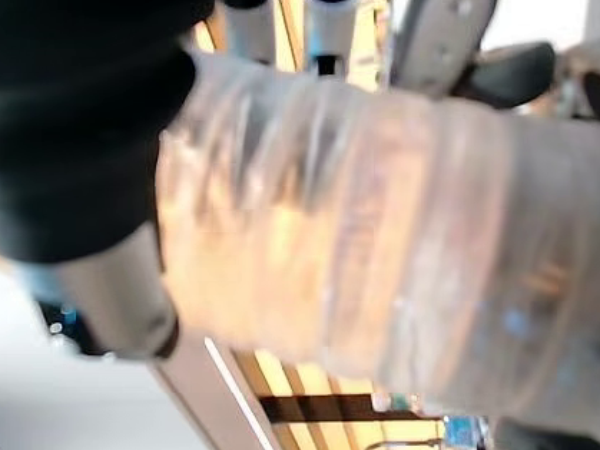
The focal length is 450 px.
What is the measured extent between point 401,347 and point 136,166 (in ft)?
0.20

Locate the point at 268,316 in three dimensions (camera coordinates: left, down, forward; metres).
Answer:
(0.007, 0.020, 0.099)

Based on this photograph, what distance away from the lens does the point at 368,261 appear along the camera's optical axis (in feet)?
0.29

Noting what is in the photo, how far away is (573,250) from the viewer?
0.276 feet

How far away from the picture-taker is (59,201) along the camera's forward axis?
0.198 feet

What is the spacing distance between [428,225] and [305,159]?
0.087 ft

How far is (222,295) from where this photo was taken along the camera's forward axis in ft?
0.33

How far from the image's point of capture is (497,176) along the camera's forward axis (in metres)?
0.09

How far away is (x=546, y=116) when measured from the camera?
103 mm

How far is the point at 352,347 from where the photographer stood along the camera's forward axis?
9.6cm

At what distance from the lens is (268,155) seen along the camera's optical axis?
0.09 m

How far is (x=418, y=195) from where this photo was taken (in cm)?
8.7

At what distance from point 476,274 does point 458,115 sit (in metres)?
0.03

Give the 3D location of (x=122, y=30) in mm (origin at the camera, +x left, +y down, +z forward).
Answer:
(21, -23, 51)

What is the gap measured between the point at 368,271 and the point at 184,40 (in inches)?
2.11

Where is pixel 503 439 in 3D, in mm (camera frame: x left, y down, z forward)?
(-49, 52, 117)

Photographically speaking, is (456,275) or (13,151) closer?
(13,151)

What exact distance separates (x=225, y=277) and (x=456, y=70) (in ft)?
0.25

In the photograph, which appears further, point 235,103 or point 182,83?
point 235,103

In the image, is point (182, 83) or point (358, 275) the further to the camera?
point (358, 275)

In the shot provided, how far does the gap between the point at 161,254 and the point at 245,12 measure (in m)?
0.09
